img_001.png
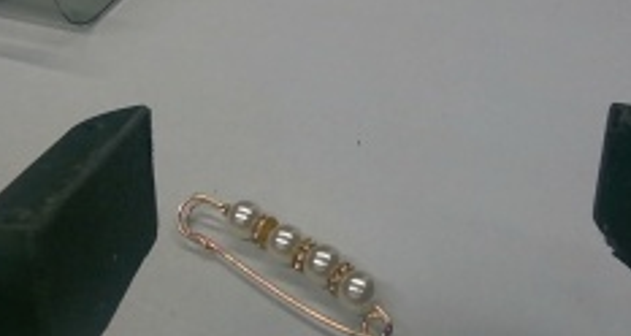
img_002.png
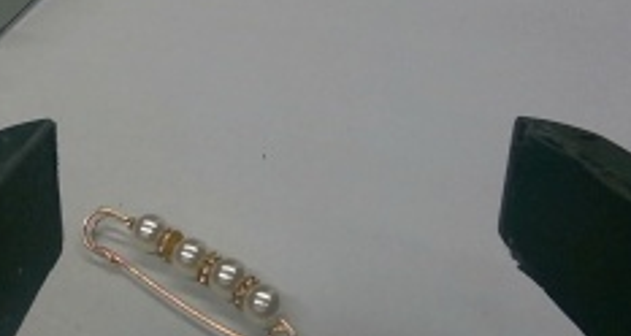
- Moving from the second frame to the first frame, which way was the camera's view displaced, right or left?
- Left.
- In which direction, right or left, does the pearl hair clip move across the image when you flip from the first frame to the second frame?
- Left.
